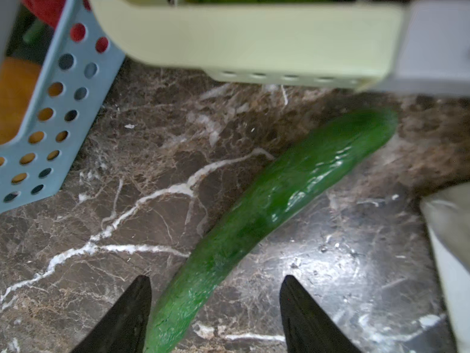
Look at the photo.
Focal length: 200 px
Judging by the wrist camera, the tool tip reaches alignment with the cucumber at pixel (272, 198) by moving up.
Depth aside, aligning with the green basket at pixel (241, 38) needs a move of 1 cm right and 9 cm up.
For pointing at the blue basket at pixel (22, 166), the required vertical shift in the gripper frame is up.
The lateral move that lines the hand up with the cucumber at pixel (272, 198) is 3 cm right.
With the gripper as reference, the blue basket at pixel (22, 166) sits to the left.
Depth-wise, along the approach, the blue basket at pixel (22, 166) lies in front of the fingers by 4 cm.
